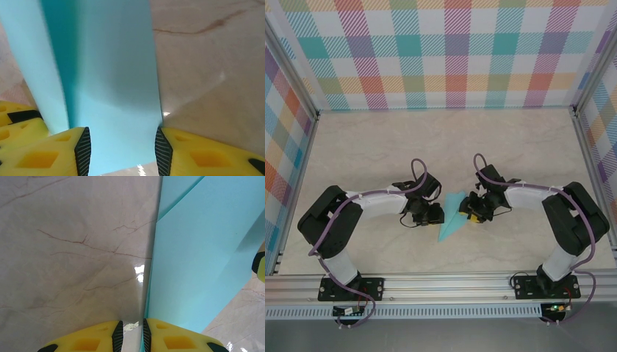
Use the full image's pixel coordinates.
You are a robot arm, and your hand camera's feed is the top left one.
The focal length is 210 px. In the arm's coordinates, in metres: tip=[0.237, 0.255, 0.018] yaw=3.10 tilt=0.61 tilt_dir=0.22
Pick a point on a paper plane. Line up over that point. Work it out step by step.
Paper plane: at (106, 47)
Where the gripper would land: (133, 122)
Error right in the picture ≈ -0.013 m
Error up in the picture ≈ 0.038 m
Picture right, in the arm's axes = (cos(yaw), sin(yaw)) = (cos(3.10), sin(3.10)) = (-0.999, 0.042)
Picture up, in the arm's axes = (-sin(yaw), cos(yaw)) = (-0.042, -0.999)
Move = error right * picture right + error up * picture up = -0.013 * (-0.999, 0.042) + 0.038 * (-0.042, -0.999) = (0.011, -0.039) m
Goal = tip + move = (0.237, 0.255) + (0.011, -0.039) = (0.248, 0.216) m
Length of the move = sqrt(0.011^2 + (-0.039)^2) = 0.041 m
Lined up before the move (within 0.02 m)? 0.041 >= 0.02, so no
